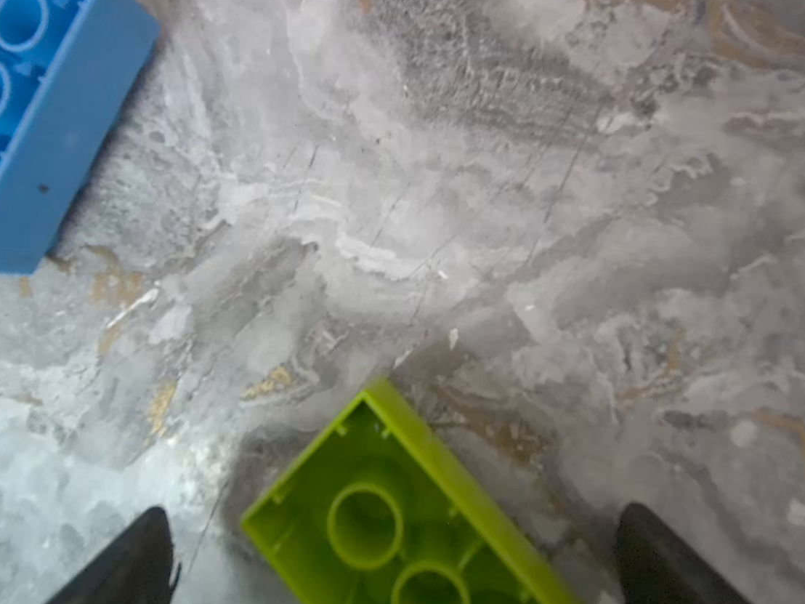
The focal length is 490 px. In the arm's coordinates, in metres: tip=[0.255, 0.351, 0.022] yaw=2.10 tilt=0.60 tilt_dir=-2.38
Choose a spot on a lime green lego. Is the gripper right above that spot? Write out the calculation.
Lime green lego: at (431, 589)
Where the gripper would land: (400, 535)
Error right in the picture ≈ 0.006 m
Error up in the picture ≈ -0.007 m
Picture right, in the arm's axes = (cos(yaw), sin(yaw)) = (cos(2.10), sin(2.10)) = (-0.505, 0.863)
Picture up, in the arm's axes = (-sin(yaw), cos(yaw)) = (-0.863, -0.505)
Move = error right * picture right + error up * picture up = 0.006 * (-0.505, 0.863) + (-0.007) * (-0.863, -0.505) = (0.003, 0.009) m
New position = tip + move = (0.255, 0.351) + (0.003, 0.009) = (0.258, 0.360) m
Distance to move = sqrt(0.003^2 + 0.009^2) = 0.009 m
Lined up (within 0.02 m)? 0.009 < 0.02, so yes
